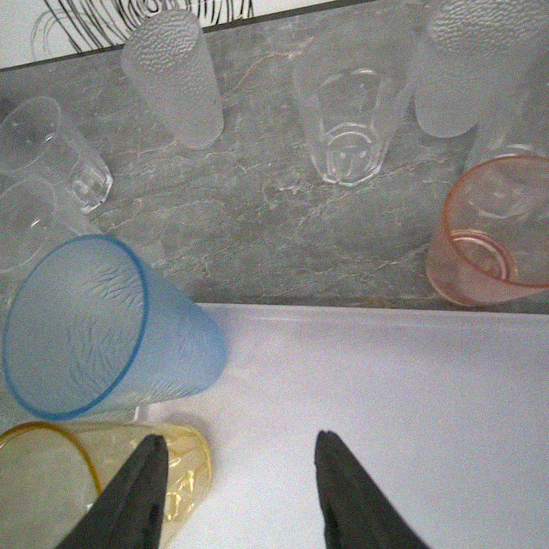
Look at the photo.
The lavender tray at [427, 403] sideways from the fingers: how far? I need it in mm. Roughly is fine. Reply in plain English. To be in line with the lavender tray at [427, 403], the fingertips should slide 133mm to the right.
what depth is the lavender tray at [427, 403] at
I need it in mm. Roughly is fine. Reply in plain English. Seen from the camera, the lavender tray at [427, 403] lies at a depth of 213mm.
